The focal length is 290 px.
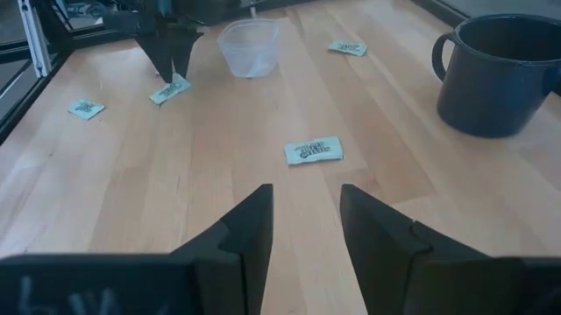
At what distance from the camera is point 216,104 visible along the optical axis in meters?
0.40

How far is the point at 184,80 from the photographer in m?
0.46

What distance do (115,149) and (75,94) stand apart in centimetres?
19.6

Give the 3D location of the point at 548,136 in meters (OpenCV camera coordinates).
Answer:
(0.273, -0.021, 0.288)

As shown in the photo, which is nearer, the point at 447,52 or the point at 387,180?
the point at 387,180

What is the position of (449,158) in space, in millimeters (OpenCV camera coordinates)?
(169, 1, 284)

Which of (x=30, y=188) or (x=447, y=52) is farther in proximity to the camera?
(x=447, y=52)

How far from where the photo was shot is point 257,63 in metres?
0.42

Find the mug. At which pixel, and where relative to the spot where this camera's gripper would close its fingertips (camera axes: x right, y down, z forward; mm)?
(491, 96), offset (188, -76, 156)

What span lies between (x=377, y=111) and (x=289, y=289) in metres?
0.23

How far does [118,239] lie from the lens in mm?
266

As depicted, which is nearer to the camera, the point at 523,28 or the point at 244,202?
the point at 244,202

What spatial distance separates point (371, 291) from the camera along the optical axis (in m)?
0.08

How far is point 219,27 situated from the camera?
58.8cm

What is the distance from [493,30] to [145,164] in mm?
411

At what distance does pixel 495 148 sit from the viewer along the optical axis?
28.6 cm

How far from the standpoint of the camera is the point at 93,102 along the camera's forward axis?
444 mm

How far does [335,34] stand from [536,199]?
1.255 feet
